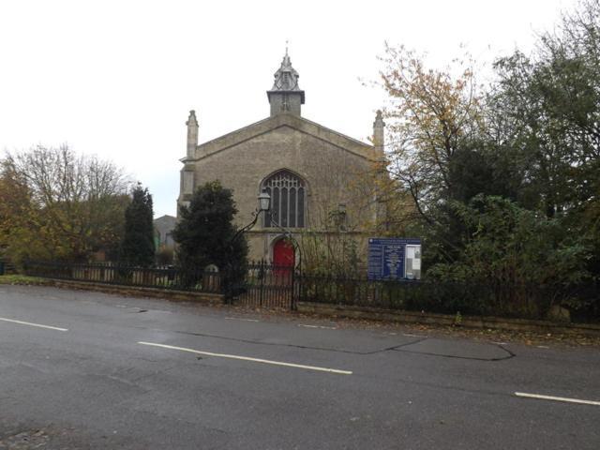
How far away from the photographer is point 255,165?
31.5 m

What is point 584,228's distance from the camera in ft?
38.9

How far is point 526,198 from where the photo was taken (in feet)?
46.7

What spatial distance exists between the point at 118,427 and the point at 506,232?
409 inches

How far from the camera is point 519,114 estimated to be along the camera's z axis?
567 inches

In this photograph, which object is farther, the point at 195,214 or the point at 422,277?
the point at 195,214

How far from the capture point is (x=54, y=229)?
2356 centimetres

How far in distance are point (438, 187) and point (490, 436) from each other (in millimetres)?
14762

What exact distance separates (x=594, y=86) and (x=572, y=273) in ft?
17.1

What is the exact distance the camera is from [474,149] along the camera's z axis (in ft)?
50.5

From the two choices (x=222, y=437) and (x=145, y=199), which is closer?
(x=222, y=437)

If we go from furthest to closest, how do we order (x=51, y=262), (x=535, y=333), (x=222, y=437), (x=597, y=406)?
(x=51, y=262), (x=535, y=333), (x=597, y=406), (x=222, y=437)

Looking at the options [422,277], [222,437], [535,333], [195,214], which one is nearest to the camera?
[222,437]

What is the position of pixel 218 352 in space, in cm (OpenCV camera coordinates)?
(-141, 222, 795)

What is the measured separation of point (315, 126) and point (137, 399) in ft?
88.4

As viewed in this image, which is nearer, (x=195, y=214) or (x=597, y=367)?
(x=597, y=367)

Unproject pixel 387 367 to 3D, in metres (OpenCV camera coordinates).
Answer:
(1.36, 2.21, 7.11)

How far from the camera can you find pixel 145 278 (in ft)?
59.1

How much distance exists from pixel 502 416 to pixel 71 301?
14.6m

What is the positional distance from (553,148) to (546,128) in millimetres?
746

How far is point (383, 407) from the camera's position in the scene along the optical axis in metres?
5.11

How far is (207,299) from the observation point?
16094 millimetres

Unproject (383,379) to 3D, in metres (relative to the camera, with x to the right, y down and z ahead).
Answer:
(1.16, 2.14, 6.34)
